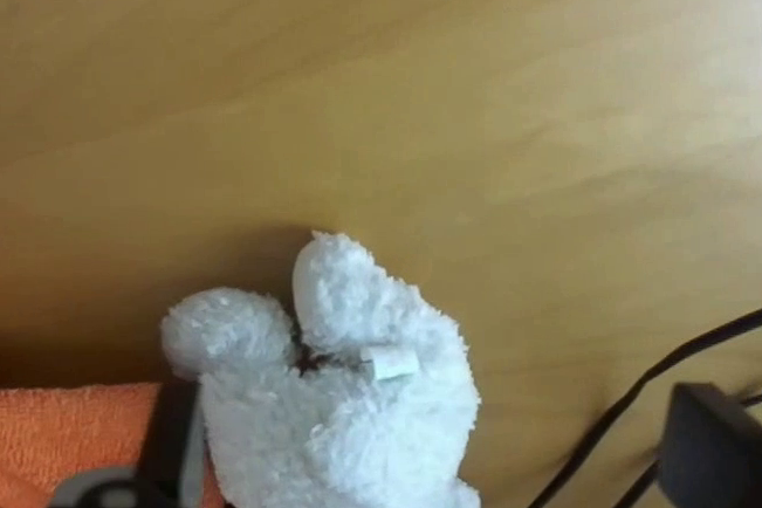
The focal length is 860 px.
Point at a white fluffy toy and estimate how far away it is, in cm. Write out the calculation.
Location: (335, 434)
Endpoints: (218, 480), (472, 377)
Size in the image = √((472 - 218)² + (480 - 377)²) = 274 px
Actual size ≈ 9.0 cm
Depth = focal length · actual size / size in the image = 860 · 9.0 / 274 = 28.2 cm
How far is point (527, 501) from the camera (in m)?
0.353
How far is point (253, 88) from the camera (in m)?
0.286
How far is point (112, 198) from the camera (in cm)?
30.5
